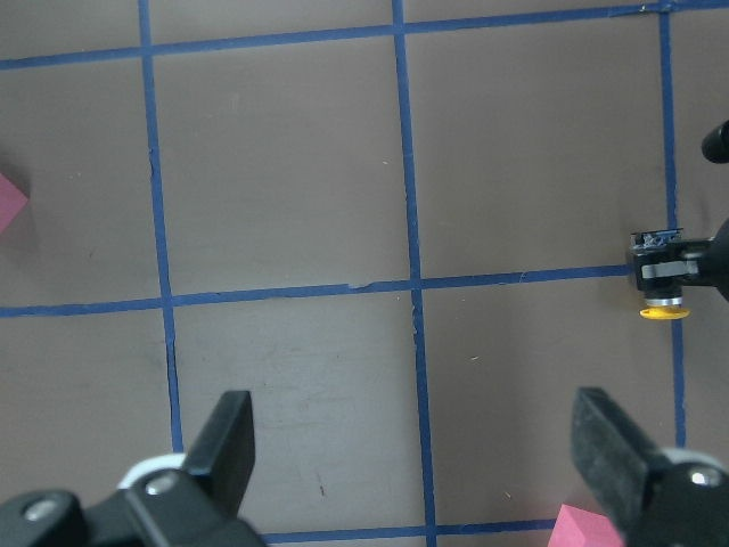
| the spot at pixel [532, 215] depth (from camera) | 19.4 in |
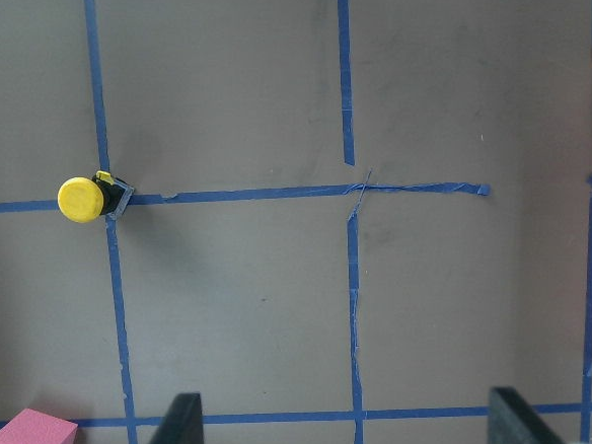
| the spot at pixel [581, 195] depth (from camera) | 17.6 in |
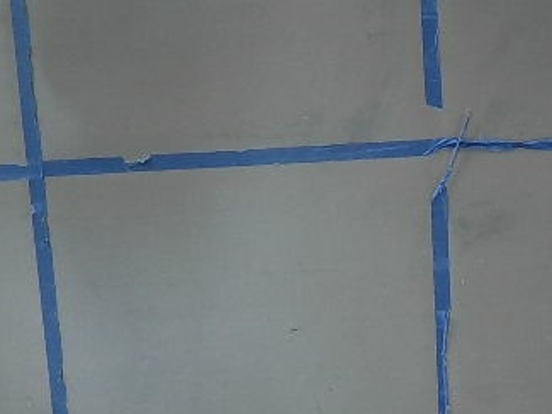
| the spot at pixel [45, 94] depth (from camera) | 19.4 in |
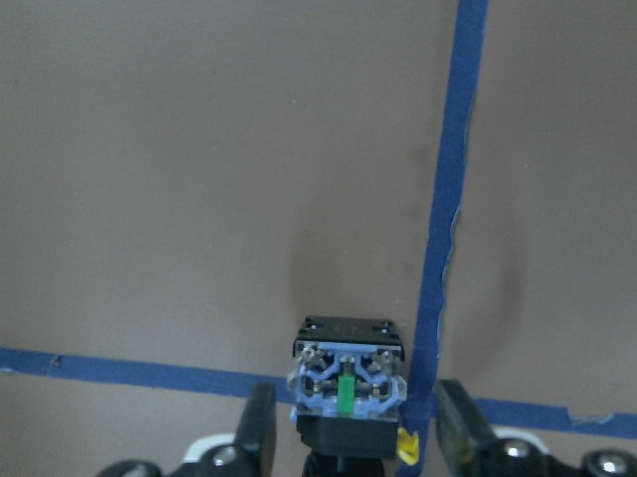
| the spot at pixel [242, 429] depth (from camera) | 5.0 in |
